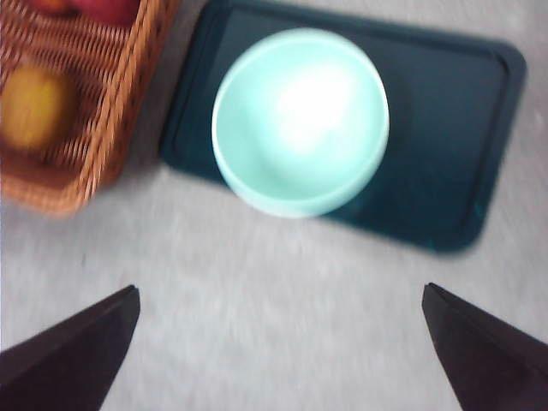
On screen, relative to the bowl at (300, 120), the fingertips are lower.
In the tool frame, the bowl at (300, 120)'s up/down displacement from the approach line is 22 millimetres up.
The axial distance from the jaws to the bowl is 213 millimetres.
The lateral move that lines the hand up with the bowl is 15 millimetres to the right.
